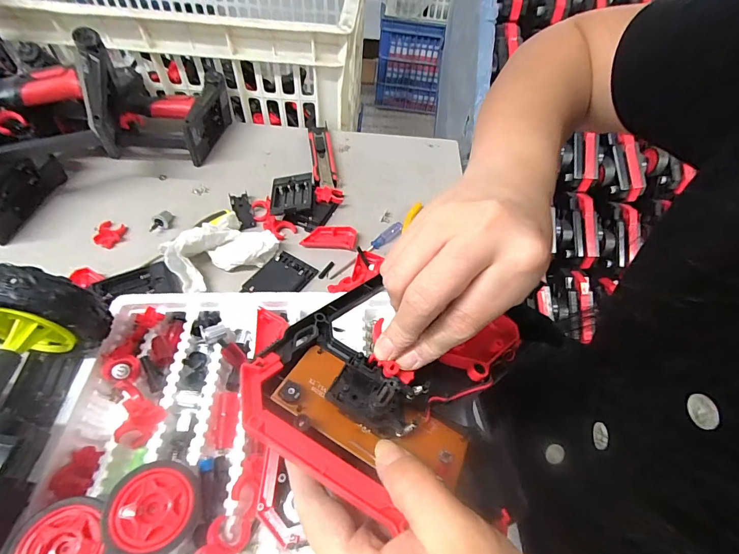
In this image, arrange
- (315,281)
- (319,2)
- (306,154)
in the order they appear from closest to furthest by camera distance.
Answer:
(315,281), (306,154), (319,2)

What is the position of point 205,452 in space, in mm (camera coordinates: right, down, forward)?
(-132, 141, 296)

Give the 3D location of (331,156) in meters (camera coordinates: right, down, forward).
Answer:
(-0.058, -0.185, 0.566)

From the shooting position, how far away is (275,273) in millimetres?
427

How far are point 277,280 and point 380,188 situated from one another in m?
0.214

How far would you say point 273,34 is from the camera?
515mm

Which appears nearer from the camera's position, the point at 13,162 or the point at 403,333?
the point at 403,333

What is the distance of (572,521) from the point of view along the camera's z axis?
29.4 cm

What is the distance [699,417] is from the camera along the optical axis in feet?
0.626

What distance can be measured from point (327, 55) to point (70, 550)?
0.597m

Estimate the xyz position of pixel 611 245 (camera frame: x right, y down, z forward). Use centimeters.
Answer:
(45.4, -6.0, 69.1)

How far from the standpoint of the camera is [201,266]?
0.434m

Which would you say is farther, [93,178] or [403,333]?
[93,178]

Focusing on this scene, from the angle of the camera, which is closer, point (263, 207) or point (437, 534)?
point (437, 534)

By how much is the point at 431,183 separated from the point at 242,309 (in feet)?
1.090

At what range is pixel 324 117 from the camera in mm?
612

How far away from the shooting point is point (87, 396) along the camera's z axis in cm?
31.0

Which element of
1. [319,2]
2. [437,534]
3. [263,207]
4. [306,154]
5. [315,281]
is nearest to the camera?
[437,534]

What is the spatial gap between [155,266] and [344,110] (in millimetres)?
404

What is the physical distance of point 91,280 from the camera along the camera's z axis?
41.2cm

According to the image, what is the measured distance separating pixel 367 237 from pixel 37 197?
1.408 ft

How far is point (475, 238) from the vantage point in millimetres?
163

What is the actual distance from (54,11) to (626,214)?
3.175 ft
